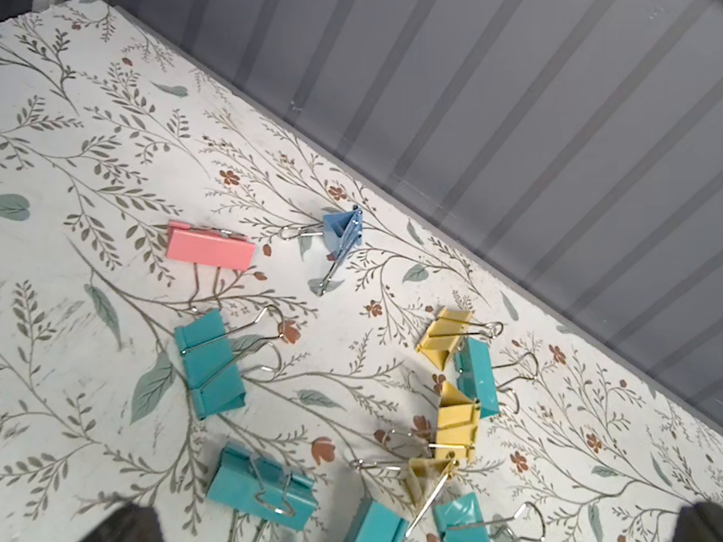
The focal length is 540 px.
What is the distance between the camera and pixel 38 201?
331 mm

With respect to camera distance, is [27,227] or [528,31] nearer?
[27,227]

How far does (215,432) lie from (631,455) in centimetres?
34.3

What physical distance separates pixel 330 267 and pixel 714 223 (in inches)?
13.37

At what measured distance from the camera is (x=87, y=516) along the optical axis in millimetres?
257

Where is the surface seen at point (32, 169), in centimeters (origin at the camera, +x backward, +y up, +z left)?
(-34.0, 5.8, 19.4)

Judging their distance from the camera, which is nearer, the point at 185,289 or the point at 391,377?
the point at 185,289

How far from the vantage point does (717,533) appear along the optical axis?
8.2 centimetres

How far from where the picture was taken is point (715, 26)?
1.206 feet

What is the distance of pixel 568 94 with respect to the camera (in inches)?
16.93

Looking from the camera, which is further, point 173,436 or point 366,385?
point 366,385

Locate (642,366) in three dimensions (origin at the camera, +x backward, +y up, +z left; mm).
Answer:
(-567, -95, -304)

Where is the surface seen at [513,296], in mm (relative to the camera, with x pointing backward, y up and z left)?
(-499, -21, -144)

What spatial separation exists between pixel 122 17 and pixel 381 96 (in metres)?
0.227

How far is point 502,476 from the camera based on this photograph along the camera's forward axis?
0.374m

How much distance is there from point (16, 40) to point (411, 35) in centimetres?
29.0

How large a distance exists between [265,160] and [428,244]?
156 millimetres

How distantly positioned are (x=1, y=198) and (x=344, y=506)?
0.251 metres

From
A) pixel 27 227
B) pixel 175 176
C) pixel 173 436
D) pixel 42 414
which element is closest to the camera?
pixel 42 414

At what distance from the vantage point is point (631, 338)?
551 millimetres

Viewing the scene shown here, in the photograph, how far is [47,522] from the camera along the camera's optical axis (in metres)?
0.249

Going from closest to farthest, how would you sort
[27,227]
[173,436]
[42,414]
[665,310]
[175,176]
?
1. [42,414]
2. [173,436]
3. [27,227]
4. [175,176]
5. [665,310]

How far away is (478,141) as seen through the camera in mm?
479
